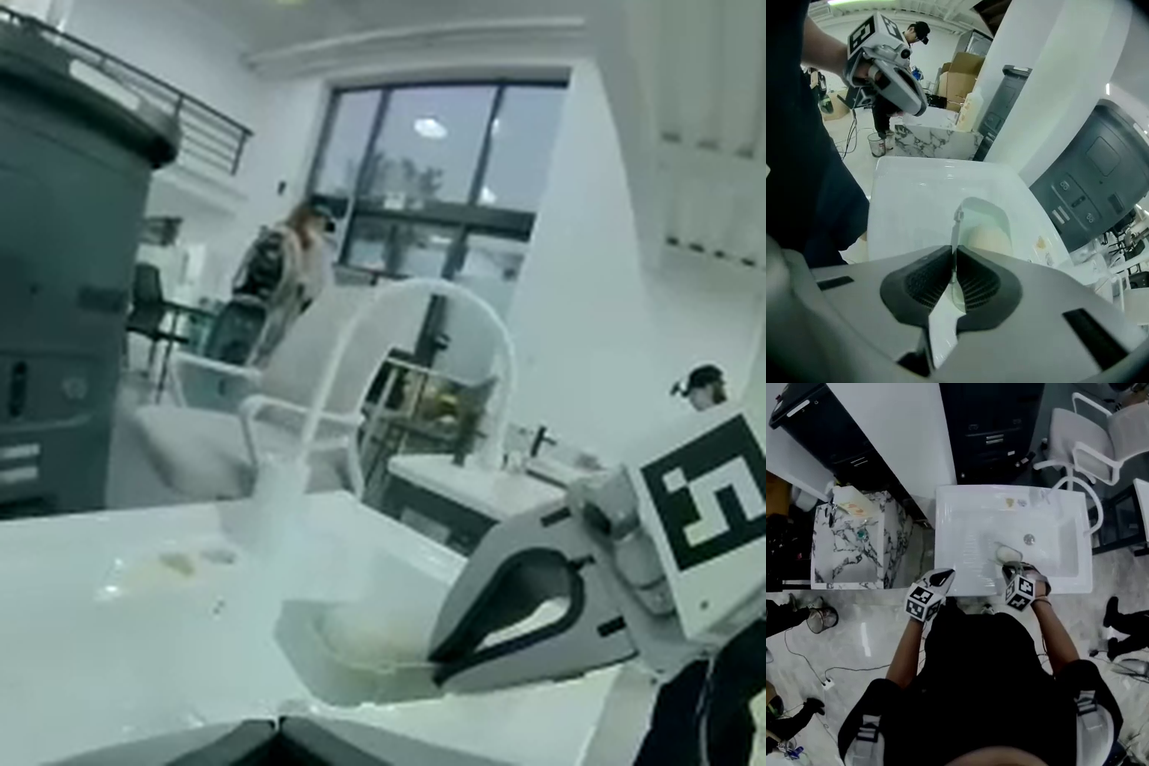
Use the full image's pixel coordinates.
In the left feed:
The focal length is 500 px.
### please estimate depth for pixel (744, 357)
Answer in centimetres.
Close to 418.9 centimetres.

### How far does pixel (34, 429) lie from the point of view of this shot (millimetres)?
Roughly 668 millimetres.

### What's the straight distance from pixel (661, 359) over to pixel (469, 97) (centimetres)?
Looks like 376.7 centimetres.

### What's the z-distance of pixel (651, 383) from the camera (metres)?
4.529 metres from the camera.

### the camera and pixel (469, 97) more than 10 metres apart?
nope

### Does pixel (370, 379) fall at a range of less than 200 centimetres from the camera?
yep

